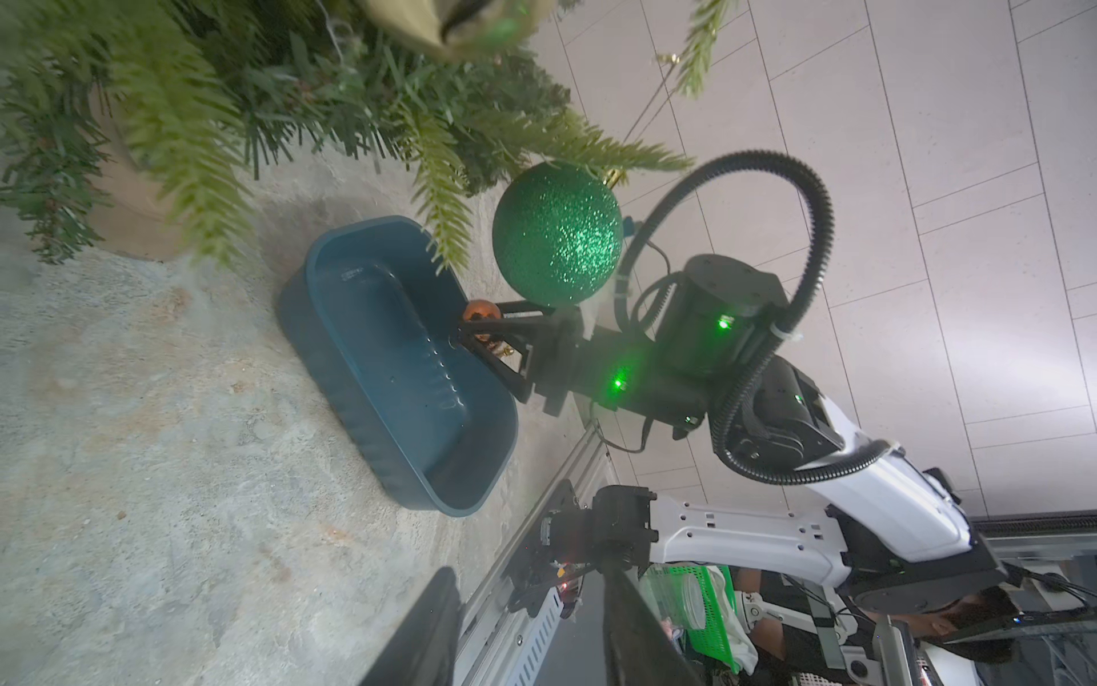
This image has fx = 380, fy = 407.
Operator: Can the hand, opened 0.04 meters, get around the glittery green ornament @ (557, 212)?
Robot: No
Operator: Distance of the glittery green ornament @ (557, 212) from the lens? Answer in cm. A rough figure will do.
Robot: Approx. 16 centimeters
